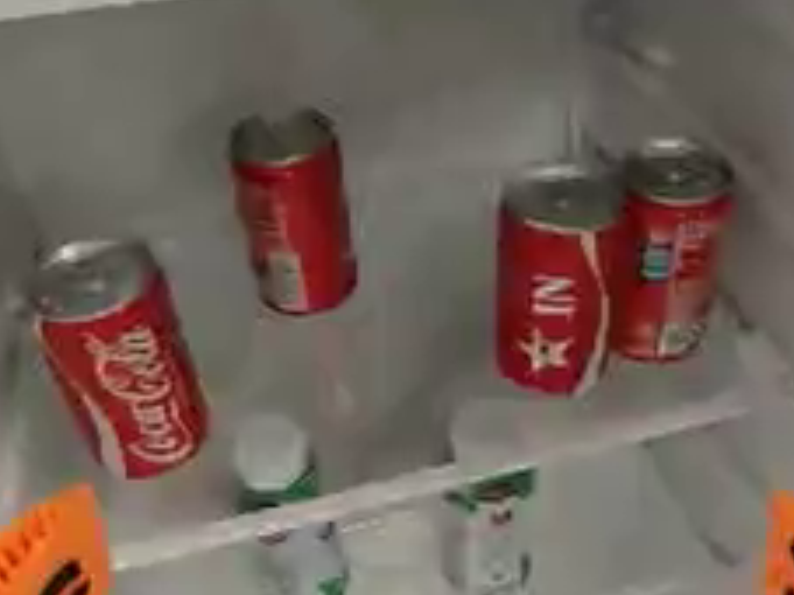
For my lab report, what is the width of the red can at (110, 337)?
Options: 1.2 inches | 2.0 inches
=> 2.0 inches
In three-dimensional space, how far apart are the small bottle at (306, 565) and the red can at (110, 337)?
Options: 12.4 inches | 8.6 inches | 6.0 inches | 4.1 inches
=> 8.6 inches
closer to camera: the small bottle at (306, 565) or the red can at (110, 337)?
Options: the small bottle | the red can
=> the red can
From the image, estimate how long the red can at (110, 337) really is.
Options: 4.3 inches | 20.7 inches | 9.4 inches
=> 4.3 inches
